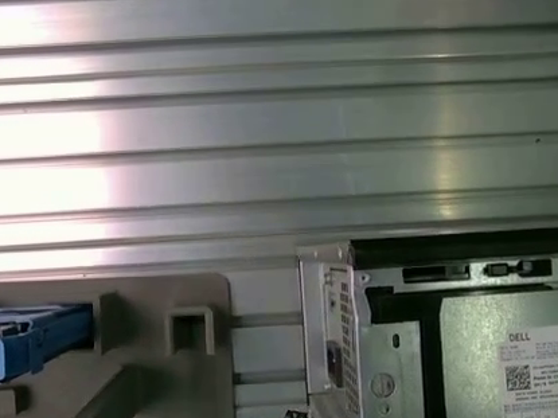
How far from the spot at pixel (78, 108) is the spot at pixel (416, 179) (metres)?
0.245 m
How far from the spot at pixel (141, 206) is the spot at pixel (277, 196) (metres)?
0.096 m
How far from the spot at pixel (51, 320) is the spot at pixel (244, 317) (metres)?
0.146 m
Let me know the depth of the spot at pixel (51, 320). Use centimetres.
25.5 cm
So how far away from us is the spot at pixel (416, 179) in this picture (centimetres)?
38.8 cm
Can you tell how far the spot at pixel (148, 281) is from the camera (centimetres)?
36.0 cm
